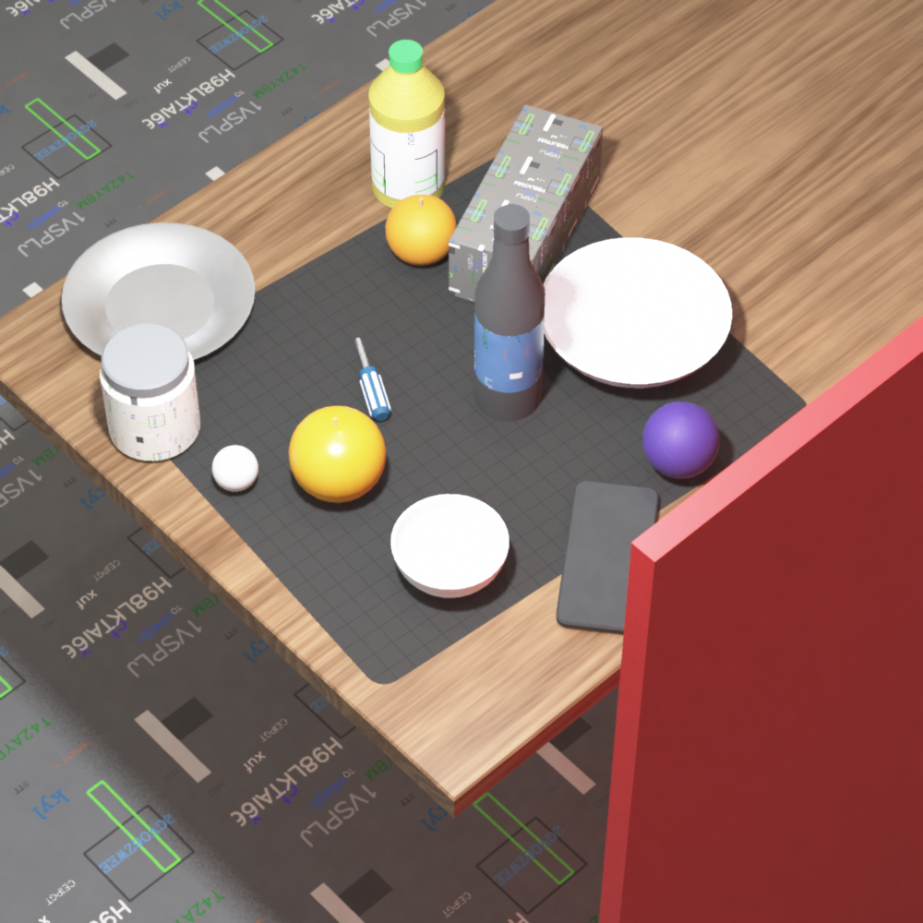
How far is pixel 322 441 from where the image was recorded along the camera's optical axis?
2.271 meters

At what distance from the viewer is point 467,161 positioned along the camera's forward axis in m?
2.578

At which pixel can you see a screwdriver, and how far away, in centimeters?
(372,387), 238.1 centimeters

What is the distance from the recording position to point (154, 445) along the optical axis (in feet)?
7.638

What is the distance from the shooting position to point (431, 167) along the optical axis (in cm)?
250.4

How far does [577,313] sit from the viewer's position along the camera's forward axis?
244.6cm

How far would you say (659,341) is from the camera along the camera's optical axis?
243.2 centimetres

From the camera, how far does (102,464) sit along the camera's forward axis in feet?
7.709

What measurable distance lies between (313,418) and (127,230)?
1.079 ft

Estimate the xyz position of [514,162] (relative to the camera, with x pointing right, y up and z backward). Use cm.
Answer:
(4.9, 27.5, -247.4)

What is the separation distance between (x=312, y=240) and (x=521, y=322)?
1.040 feet

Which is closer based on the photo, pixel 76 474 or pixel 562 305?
pixel 562 305

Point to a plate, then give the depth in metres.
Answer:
(160,286), 2.473 metres

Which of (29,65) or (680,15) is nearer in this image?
(680,15)

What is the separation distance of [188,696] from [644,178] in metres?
0.841

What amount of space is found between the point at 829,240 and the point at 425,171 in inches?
15.08

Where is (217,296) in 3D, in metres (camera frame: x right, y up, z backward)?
(-0.224, 0.151, -2.463)

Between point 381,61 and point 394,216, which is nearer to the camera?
point 394,216

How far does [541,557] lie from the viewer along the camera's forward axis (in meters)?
2.288
